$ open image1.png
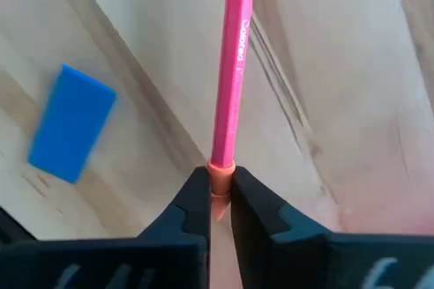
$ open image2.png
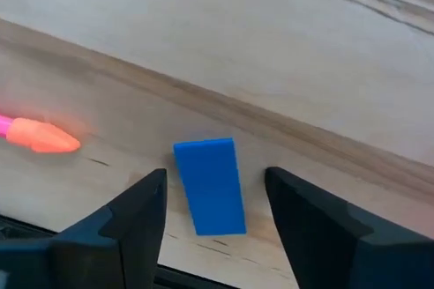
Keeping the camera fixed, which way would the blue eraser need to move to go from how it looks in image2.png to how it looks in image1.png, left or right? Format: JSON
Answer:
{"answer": "left"}
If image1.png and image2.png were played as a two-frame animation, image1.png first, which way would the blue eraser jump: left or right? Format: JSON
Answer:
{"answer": "right"}
